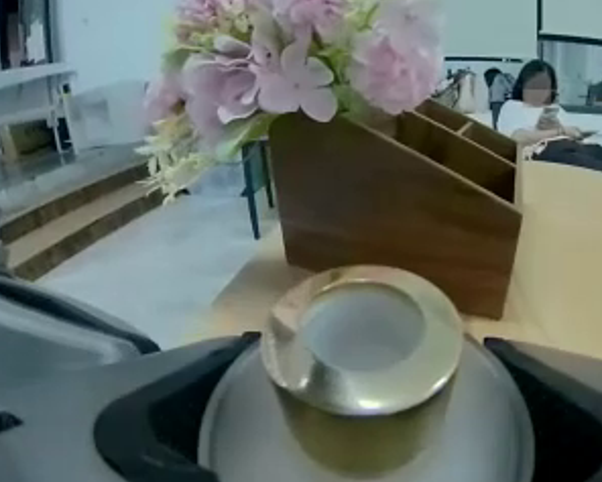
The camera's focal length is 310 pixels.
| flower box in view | Yes. |
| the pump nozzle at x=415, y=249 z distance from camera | No pump nozzle visible. |
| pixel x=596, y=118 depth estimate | 53.6 inches. |
